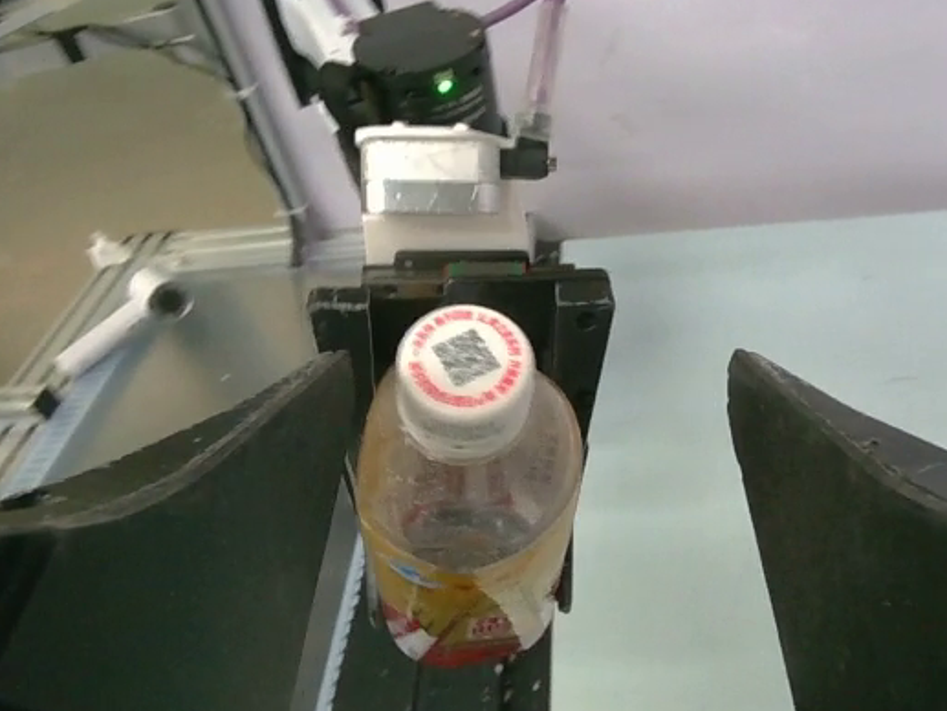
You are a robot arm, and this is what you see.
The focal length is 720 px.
Please determine how far apart the bottle at x=469, y=459 and the white cap at x=466, y=363 are.
a) 4.3 centimeters b) 2.3 centimeters

b

Measured side to side, is the white cap larger than 4 centimeters?
a) No b) Yes

a

how far away is the bottle from the camera in this shot
a) 16.1 centimeters b) 49.0 centimeters c) 28.1 centimeters d) 85.3 centimeters

a

